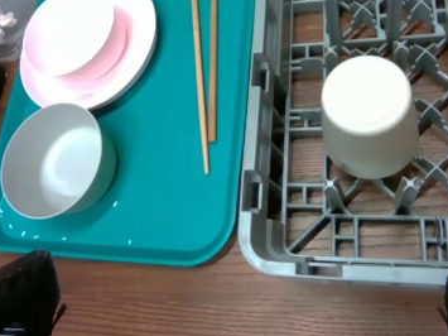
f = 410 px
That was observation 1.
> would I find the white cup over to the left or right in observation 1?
Right
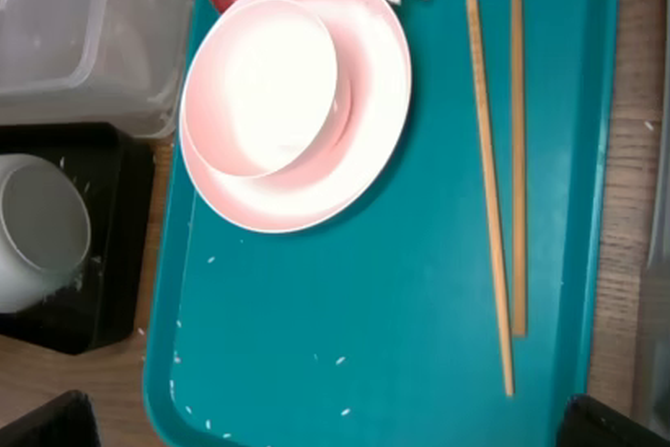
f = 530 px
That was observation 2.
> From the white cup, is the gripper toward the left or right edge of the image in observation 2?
Right
